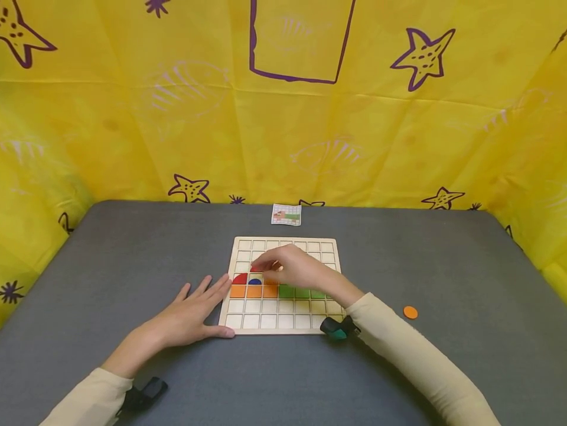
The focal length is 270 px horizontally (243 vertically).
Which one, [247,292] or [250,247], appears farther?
[250,247]

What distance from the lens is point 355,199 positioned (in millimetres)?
689

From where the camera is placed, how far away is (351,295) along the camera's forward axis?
40.8 cm

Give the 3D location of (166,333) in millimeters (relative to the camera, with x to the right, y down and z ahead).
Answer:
(-154, 177, 377)

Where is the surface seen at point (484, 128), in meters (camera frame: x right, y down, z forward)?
(0.400, -0.187, 0.520)

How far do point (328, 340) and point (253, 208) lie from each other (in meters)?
0.37

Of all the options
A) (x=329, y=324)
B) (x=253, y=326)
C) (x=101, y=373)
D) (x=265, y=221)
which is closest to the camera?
(x=101, y=373)

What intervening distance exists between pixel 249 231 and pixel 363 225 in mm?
273

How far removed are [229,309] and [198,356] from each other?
0.09 meters

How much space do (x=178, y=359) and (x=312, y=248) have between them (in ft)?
1.05

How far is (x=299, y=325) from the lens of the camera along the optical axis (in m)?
0.47

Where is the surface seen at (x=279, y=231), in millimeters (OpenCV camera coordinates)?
(-8, 47, 628)

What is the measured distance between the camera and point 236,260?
56.5 centimetres

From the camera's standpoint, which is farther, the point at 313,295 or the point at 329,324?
the point at 313,295

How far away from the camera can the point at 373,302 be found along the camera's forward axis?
0.39 m

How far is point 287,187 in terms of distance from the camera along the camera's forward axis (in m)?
0.65

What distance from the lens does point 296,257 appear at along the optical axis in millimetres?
443

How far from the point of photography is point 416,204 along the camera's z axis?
0.70m

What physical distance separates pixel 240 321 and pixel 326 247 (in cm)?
24.1

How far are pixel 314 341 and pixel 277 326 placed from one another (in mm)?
68

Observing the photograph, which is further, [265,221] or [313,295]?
[265,221]

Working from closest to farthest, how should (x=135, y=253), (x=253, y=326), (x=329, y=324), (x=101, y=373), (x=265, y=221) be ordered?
(x=101, y=373) < (x=329, y=324) < (x=253, y=326) < (x=135, y=253) < (x=265, y=221)

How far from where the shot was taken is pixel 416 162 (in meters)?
0.59
